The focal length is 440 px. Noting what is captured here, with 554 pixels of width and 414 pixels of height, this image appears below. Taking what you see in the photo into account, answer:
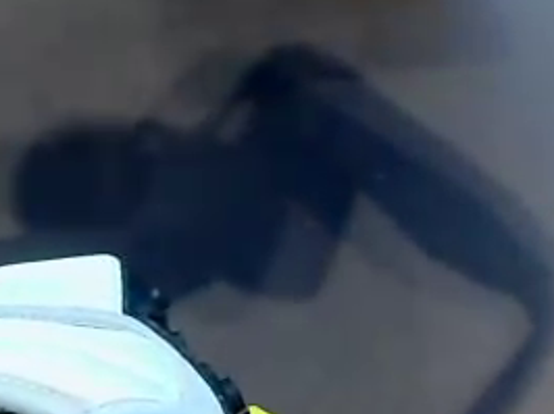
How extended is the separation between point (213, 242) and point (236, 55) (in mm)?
135

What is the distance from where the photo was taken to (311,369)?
33.5 centimetres

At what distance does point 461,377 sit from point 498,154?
0.757ft

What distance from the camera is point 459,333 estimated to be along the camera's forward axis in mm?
399

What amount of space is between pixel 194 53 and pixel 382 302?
0.247m

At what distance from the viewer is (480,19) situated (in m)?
0.398

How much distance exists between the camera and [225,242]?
304 mm

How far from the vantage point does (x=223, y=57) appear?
297 millimetres

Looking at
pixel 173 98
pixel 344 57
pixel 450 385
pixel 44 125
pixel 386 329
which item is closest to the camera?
pixel 44 125

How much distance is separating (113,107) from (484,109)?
1.121 feet

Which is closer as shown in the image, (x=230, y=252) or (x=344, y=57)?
(x=230, y=252)

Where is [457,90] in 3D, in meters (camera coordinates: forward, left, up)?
(0.384, -0.172, 0.112)

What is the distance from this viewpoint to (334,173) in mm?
335

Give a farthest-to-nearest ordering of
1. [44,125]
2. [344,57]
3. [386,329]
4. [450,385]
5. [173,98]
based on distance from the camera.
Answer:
[450,385] → [386,329] → [344,57] → [173,98] → [44,125]

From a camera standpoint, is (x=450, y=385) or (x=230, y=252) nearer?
(x=230, y=252)

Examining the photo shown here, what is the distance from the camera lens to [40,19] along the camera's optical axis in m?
0.247

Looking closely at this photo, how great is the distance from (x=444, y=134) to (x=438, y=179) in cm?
4.3

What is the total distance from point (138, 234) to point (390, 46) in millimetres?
256

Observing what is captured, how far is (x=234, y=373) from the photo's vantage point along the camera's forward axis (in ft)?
1.018

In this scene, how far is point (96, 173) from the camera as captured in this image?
0.268 meters

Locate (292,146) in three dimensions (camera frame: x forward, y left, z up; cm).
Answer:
(32.0, -1.2, 4.4)

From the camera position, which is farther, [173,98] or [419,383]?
[419,383]

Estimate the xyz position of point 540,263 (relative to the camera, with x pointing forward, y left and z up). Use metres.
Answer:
(0.450, -0.314, -0.058)
